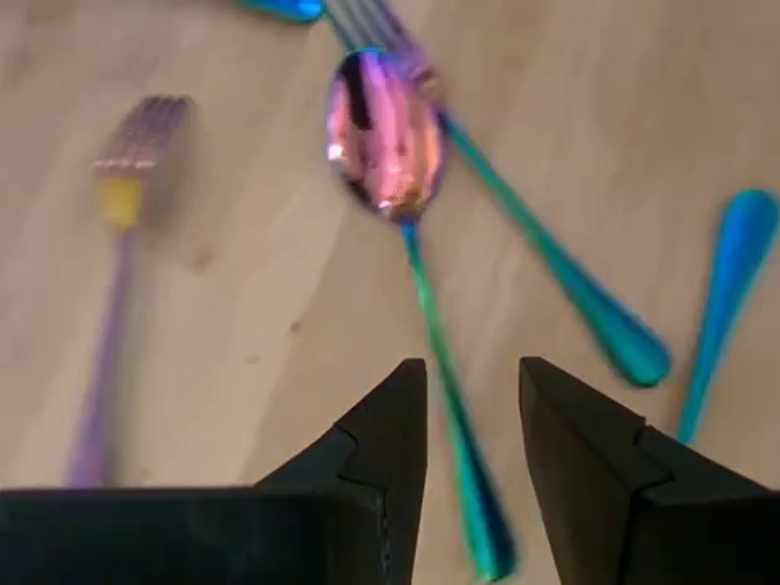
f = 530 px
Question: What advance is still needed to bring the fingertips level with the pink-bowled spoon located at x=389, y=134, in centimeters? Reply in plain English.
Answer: Projected onto the approach axis, the distance from the fingertips to the pink-bowled spoon located at x=389, y=134 comes to 11 cm.

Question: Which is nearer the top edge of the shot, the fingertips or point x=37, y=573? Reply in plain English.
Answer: The fingertips are nearer the top of the shot than point x=37, y=573.

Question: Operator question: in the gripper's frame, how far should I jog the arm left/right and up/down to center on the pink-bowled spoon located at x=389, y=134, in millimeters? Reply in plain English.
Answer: The alignment correction needed for the pink-bowled spoon located at x=389, y=134 in the gripper's frame is 25 mm to the left and 45 mm up.

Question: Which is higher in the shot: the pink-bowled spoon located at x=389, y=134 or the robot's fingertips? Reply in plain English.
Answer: The pink-bowled spoon located at x=389, y=134 is higher in the shot.

